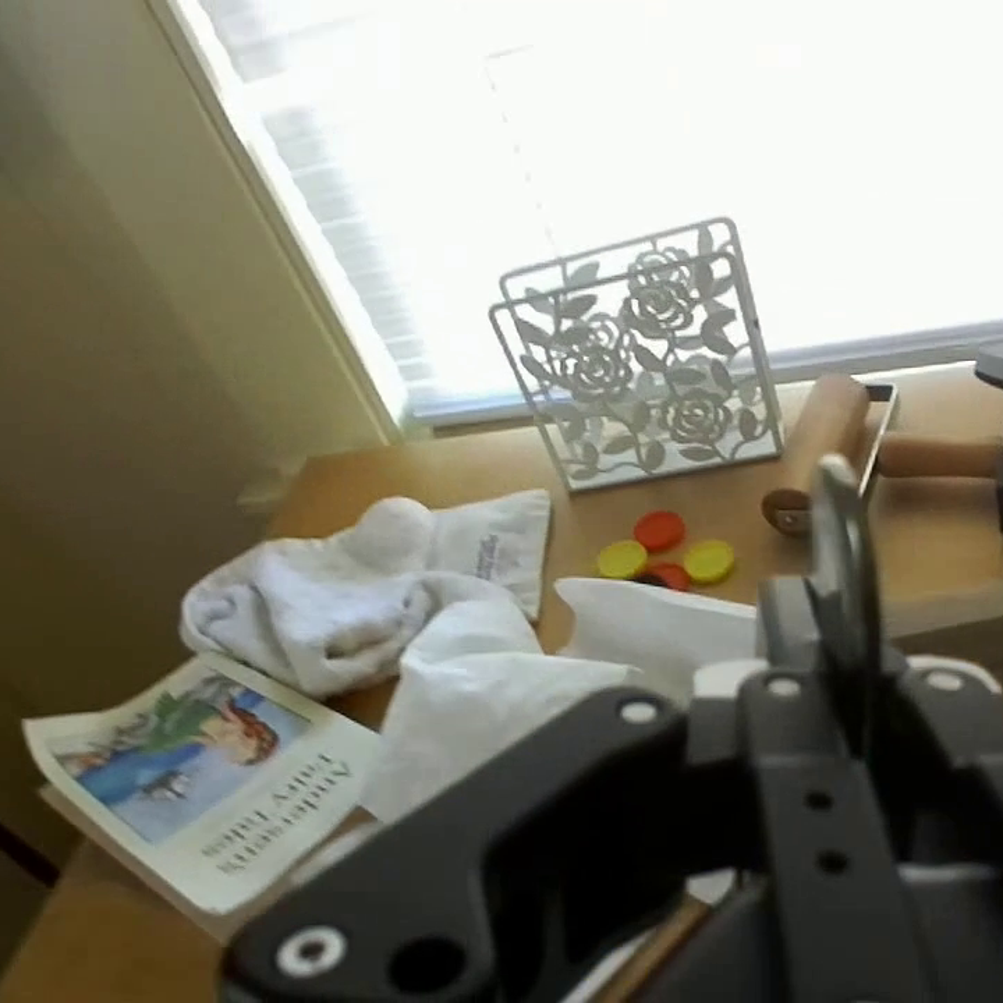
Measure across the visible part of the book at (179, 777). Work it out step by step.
True size ≈ 13.7 cm
Edge pixels: (117, 856), (261, 675)
Size in the image = √((261 − 117)² + (856 − 675)²) = 231 px
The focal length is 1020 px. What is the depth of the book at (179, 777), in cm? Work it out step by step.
Distance = focal length × true size ÷ size in the image = 1020 × 13.7 ÷ 231 = 60.5 cm
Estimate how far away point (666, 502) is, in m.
0.695
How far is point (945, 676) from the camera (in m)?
0.129
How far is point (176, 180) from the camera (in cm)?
76.3
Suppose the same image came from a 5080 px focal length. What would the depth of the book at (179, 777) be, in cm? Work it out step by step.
Distance = focal length × true size ÷ size in the image = 5080 × 13.7 ÷ 231 = 301.3 cm
